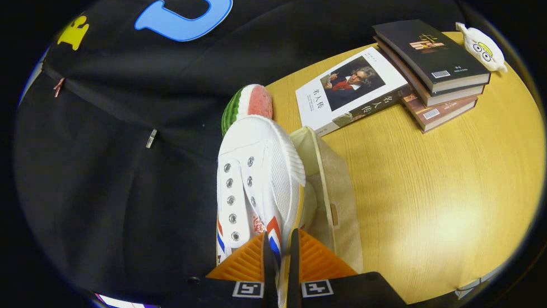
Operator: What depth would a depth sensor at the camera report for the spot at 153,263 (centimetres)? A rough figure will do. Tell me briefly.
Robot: 55 centimetres from the camera.
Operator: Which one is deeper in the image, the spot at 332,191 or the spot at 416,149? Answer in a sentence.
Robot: The spot at 416,149 sits farther back.
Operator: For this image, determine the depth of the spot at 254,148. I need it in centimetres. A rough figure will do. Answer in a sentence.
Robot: I'd say 16 centimetres.
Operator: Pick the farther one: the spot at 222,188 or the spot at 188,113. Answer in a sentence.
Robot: The spot at 188,113 is the farther one.
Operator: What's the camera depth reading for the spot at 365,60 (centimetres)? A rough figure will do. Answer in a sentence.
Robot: It's roughly 35 centimetres from the lens.
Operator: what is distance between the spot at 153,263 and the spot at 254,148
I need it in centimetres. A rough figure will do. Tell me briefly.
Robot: 89 centimetres
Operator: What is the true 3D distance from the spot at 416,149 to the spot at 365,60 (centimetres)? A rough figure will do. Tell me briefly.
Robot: Looks like 27 centimetres.
